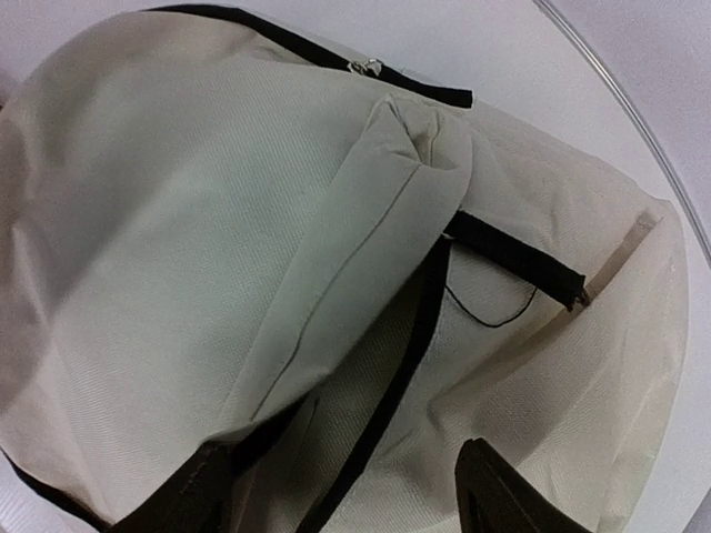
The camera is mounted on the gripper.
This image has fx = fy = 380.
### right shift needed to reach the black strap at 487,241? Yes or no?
yes

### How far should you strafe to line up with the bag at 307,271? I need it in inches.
0.6 in to the left

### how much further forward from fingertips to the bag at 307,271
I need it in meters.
0.040 m

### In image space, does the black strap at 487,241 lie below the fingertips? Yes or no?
no

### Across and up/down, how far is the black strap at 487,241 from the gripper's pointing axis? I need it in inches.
1.6 in to the right; 1.8 in up

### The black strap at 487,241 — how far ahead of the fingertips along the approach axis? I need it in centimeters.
4.0 cm

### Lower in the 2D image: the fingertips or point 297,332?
the fingertips

